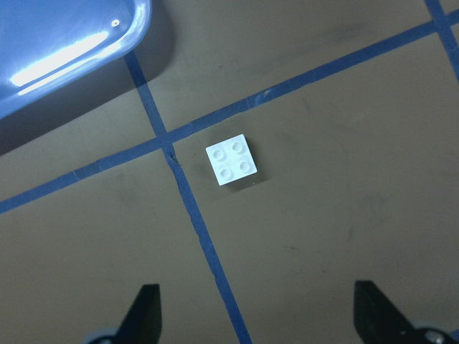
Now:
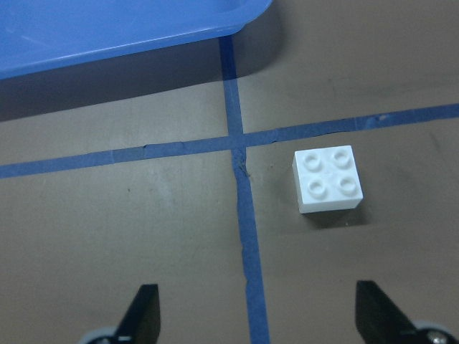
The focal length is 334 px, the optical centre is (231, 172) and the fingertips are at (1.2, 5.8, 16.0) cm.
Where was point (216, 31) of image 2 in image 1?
[120, 52]
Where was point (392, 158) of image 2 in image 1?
[277, 125]
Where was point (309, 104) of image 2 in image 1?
[210, 93]
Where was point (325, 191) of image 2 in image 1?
[231, 173]
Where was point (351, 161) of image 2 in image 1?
[245, 146]
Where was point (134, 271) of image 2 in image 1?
[127, 254]
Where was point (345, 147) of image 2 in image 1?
[239, 136]
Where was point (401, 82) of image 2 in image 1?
[277, 55]
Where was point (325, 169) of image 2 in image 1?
[228, 157]
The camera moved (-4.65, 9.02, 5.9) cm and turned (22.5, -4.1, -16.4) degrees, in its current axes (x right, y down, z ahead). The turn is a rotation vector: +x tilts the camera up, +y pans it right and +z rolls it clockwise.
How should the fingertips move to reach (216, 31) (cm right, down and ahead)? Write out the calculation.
Match in image 1: (120, 52)
Lens distortion: small
With the camera's turn undone = (120, 52) rotated by (-22.5, 4.1, 16.4) degrees = (170, 167)
Disparity in y = 167 - 31 = 136 px
Pixels from centre = 167 - 172 = -5 px
Depth = (focal length * move down - pixels from centre * move ahead) / disparity = (334 * 9.02 - (-5) * 5.9) / 136 = (3012.68 - (-29.5)) / 136 = 3042.18 / 136 = 22.4 cm
Right of the camera = (x - centre x) * depth / focal length = (216 - 231) * 22.4 / 334 = -1.0 cm
Down from the camera = (y - centre y) * depth / focal length = (31 - 172) * 22.4 / 334 = -9.5 cm
From the fingertips = (right, down, depth) - fingertips = (-1.0, -9.5, 22.4) - (1.2, 5.8, 16.0) = (-2.2, -15.3, 6.4) cm
Is that point where the fingertips would close? no
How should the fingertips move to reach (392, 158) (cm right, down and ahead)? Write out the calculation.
Match in image 1: (277, 125)
Lens distortion: small
With the camera's turn undone = (277, 125) rotated by (-22.5, 4.1, 16.4) degrees = (296, 276)
Disparity in y = 276 - 158 = 118 px
Pixels from centre = 276 - 172 = 104 px
Depth = (focal length * move down - pixels from centre * move ahead) / disparity = (334 * 9.02 - 104 * 5.9) / 118 = (3012.68 - 613.6) / 118 = 2399.08 / 118 = 20.3 cm
Right of the camera = (x - centre x) * depth / focal length = (392 - 231) * 20.3 / 334 = 9.8 cm
Down from the camera = (y - centre y) * depth / focal length = (158 - 172) * 20.3 / 334 = -0.9 cm
From the fingertips = (right, down, depth) - fingertips = (9.8, -0.9, 20.3) - (1.2, 5.8, 16.0) = (8.6, -6.7, 4.3) cm
Is that point where the fingertips would close? no
